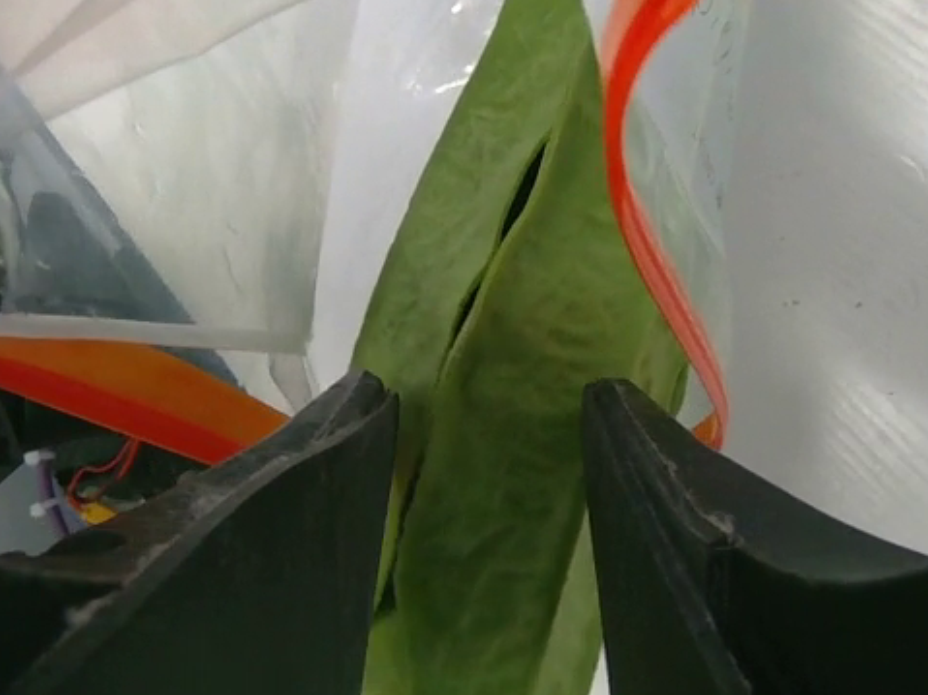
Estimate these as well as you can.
Check the distance from my fingertips to the leaf seen at (479, 672). Answer in centimetres. Roughly is fine. Answer: 5 cm
